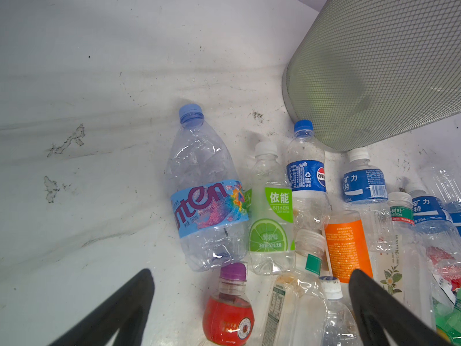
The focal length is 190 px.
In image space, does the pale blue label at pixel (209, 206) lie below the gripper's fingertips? No.
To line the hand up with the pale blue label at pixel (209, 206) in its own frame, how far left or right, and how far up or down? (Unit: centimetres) Left: 4.6 cm / down: 4.2 cm.
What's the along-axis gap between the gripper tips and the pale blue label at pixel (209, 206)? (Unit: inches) 4.5 in.
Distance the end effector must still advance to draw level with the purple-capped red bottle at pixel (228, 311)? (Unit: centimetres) 5.8 cm.
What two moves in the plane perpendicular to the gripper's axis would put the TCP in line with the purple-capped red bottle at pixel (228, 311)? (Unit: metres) Left: 0.023 m / down: 0.125 m.
